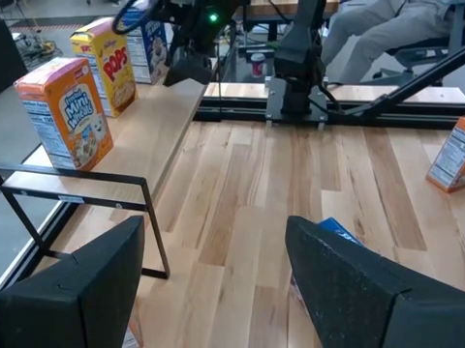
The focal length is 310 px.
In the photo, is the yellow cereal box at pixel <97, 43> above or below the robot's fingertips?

In the photo, the yellow cereal box at pixel <97, 43> is above the robot's fingertips.

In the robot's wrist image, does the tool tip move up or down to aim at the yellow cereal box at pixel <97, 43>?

Shift up, then it points at the yellow cereal box at pixel <97, 43>.

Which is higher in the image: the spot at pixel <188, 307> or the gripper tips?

The gripper tips are higher in the image.

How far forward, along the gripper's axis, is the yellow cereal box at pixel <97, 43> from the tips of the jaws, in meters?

Approximately 0.356 m.

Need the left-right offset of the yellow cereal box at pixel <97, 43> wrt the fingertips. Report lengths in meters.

It comes to 0.137 m left.

